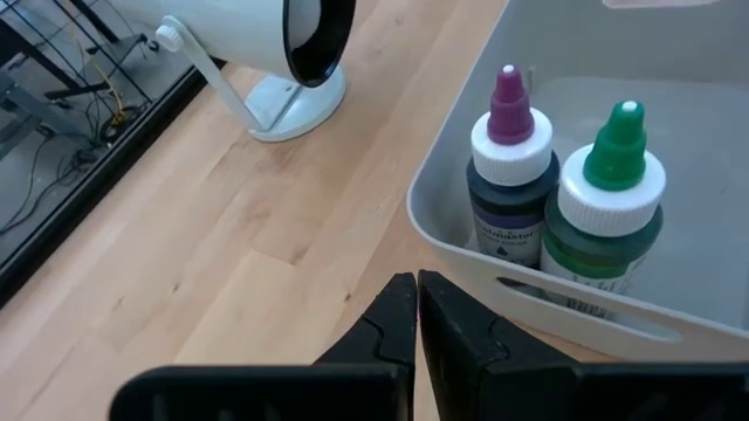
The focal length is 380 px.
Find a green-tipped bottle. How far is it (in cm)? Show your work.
Location: (609, 187)
Opposite edges: (560, 173), (663, 219)
Apparent size = √((663 - 560)² + (219 - 173)²) = 113 px
Actual size ≈ 3.4 cm
Depth = focal length · actual size / apparent size = 380 · 3.4 / 113 = 11.4 cm
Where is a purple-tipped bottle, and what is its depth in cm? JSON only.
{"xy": [509, 164], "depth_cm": 12.5}
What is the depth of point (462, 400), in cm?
7.1
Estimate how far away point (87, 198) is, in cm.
36.0
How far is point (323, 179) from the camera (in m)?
0.292
